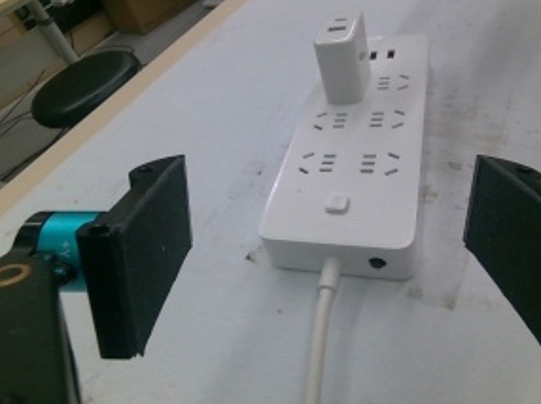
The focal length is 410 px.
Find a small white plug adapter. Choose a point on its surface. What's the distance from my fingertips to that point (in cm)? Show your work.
Where the fingertips would meet: at (326, 204), depth ≈ 11.4 cm
Small white plug adapter: at (339, 44), depth ≈ 26.5 cm
Ahead = object depth - fingertip depth = 26.5 - 11.4 = 15.1 cm
Right of the fingertips ≈ 2.1 cm
Down from the fingertips ≈ -9.4 cm
Distance = sqrt(ahead^2 + right^2 + down^2) = sqrt(15.1^2 + 2.1^2 + (-9.4)^2) = 17.9 cm
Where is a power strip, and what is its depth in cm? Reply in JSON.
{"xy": [343, 212], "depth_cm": 22.6}
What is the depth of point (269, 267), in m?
0.25
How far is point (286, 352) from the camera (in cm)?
21.0
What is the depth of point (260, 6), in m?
0.55
